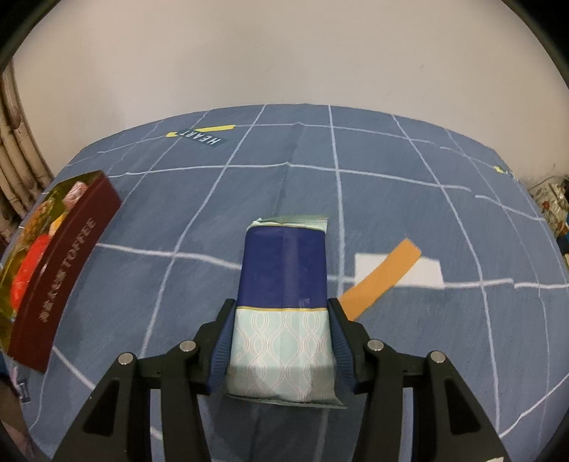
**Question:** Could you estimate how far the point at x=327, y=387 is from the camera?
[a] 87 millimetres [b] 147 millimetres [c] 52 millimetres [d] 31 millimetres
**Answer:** [a] 87 millimetres

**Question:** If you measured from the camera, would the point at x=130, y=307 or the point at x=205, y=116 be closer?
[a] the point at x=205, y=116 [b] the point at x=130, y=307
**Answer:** [b] the point at x=130, y=307

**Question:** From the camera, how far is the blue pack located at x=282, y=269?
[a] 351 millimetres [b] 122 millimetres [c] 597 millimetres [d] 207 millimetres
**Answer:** [b] 122 millimetres

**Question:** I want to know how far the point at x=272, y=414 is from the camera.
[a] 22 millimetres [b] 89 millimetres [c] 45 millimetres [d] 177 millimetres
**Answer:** [b] 89 millimetres

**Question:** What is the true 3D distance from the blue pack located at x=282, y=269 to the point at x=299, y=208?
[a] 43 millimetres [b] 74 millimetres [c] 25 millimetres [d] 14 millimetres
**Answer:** [b] 74 millimetres

